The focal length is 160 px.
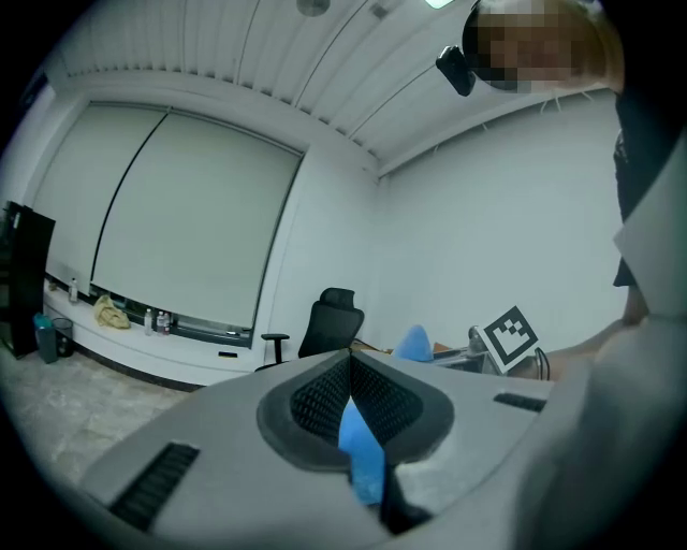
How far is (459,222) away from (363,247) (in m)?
0.988

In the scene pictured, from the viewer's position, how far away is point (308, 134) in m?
1.424

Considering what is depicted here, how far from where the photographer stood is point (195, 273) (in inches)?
41.59

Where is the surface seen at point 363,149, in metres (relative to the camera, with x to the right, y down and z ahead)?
(0.204, -1.545, 1.786)

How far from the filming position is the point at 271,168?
4.675 ft

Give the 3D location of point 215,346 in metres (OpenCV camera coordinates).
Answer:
(-1.158, 0.665, 1.111)

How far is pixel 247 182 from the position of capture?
130.0 cm

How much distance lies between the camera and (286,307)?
130.8 centimetres

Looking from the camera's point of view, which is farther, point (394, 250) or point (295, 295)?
point (394, 250)

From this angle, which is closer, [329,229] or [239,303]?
[239,303]

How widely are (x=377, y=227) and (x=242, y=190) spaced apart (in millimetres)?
1497

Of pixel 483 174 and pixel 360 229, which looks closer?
pixel 483 174

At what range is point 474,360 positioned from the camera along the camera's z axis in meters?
0.153

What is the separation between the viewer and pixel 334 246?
1.587 meters

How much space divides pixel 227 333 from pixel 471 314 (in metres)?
2.038

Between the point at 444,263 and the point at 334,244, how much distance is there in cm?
100.9

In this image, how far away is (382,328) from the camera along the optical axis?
1.465m

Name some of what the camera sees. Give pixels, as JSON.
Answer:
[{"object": "blue pillow", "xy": [361, 449]}]
